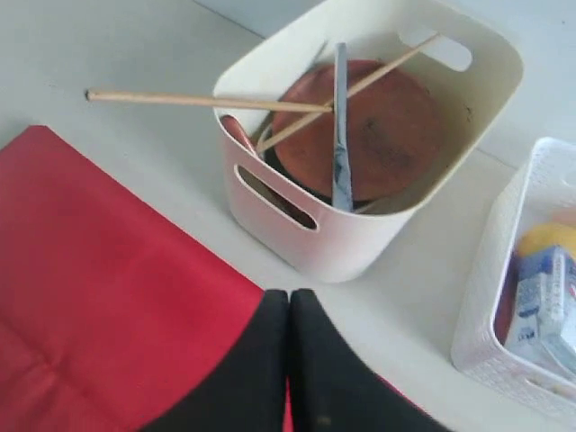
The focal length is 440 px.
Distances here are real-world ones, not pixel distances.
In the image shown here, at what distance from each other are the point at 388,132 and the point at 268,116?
110mm

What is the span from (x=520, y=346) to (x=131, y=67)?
1.569ft

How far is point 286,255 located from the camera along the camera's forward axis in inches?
15.26

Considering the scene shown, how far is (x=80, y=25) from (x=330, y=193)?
0.40 m

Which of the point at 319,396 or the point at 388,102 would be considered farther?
the point at 388,102

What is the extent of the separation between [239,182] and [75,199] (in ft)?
0.58

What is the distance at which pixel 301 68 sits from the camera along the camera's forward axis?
0.41m

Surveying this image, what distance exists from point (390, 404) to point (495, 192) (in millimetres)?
453

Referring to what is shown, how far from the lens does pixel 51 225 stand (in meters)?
0.40

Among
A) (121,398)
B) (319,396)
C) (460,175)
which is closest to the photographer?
(319,396)

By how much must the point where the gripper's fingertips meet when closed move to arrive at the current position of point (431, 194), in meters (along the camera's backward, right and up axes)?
(-0.169, 0.093, 0.036)

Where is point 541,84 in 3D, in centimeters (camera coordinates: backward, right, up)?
(-41.4, 23.6, 10.5)

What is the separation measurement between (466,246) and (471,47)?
7.29 inches

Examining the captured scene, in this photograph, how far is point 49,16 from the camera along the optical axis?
0.56m

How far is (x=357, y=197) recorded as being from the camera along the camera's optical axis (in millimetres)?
366

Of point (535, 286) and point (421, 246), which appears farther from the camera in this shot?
point (421, 246)

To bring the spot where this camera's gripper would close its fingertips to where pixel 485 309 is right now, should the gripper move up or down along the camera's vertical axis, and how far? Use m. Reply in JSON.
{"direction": "down", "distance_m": 0.047}

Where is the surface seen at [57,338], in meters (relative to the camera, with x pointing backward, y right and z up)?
(-0.349, -0.178, -0.110)

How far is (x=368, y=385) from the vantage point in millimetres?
74

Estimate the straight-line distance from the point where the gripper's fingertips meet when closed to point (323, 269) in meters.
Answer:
0.25

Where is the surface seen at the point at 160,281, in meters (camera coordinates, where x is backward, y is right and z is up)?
(-0.380, -0.107, -0.071)

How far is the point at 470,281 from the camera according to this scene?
406 mm

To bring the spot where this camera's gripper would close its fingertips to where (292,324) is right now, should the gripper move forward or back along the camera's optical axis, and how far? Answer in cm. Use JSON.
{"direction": "back", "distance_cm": 2.2}

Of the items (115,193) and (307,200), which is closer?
(307,200)

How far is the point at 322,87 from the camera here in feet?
1.37

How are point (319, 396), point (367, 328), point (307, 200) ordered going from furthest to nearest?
1. point (367, 328)
2. point (307, 200)
3. point (319, 396)

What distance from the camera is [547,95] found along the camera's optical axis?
1.370 feet
